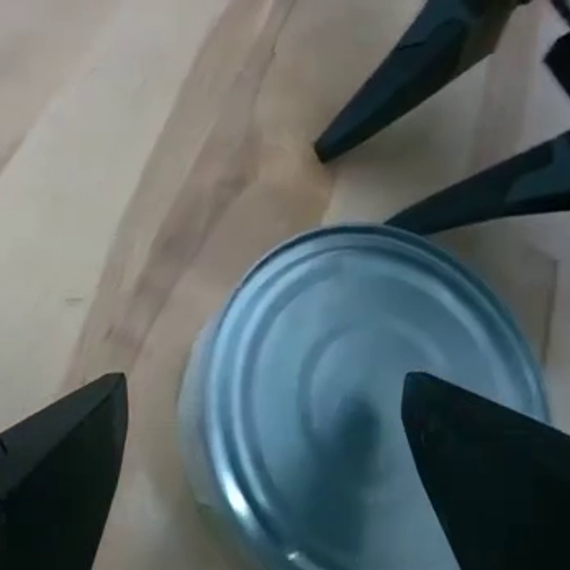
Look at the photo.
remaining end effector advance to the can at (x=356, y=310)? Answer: 1.6 cm
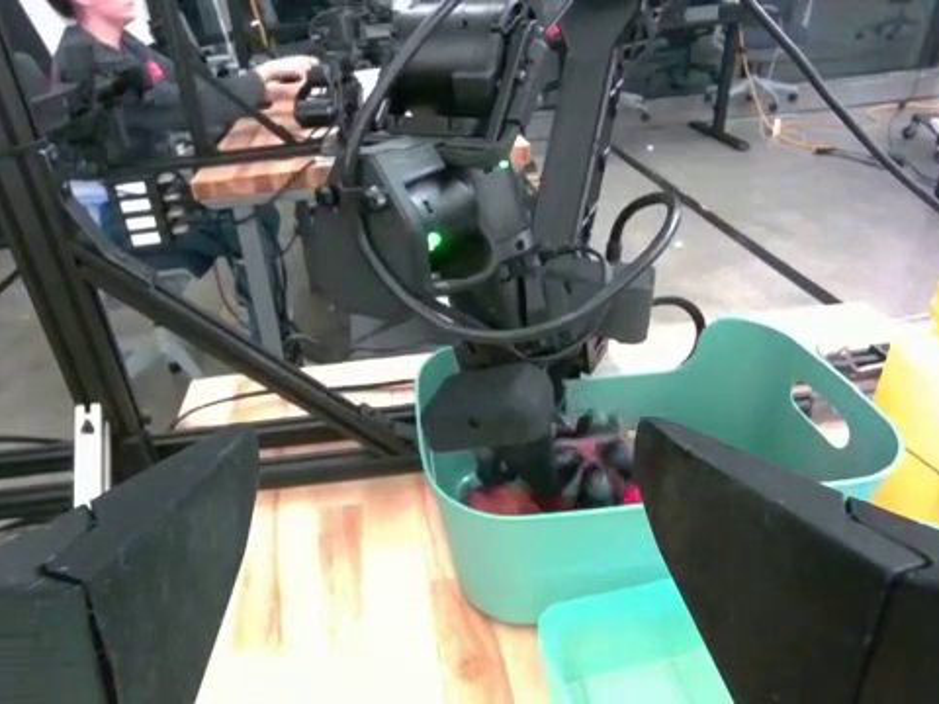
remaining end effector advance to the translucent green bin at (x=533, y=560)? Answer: 19.4 cm
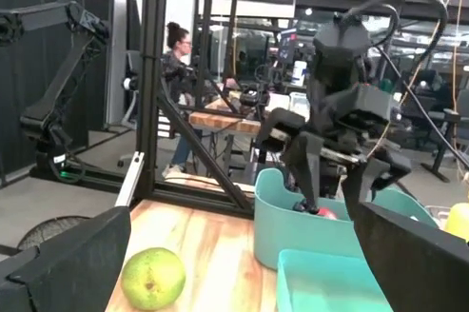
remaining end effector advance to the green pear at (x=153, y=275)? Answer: 20.8 cm
